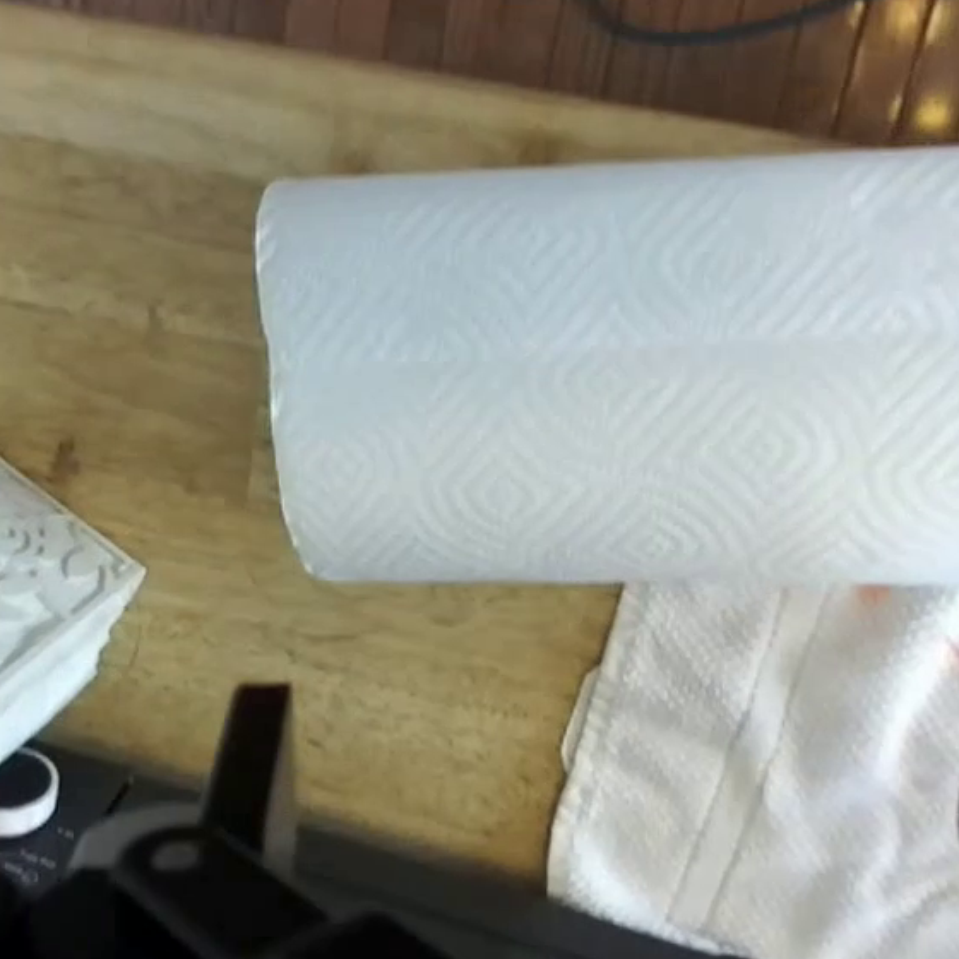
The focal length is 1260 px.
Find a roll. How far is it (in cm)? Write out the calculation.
Location: (780, 367)
Edges: (717, 161), (737, 578)
Size in pixels = √((737 - 717)² + (578 - 161)²) = 417 px
Real size ≈ 13.4 cm
Depth = focal length · real size / size in pixels = 1260 · 13.4 / 417 = 40.5 cm
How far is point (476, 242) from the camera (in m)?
0.41
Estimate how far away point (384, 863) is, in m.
0.55
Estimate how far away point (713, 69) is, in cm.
135.9
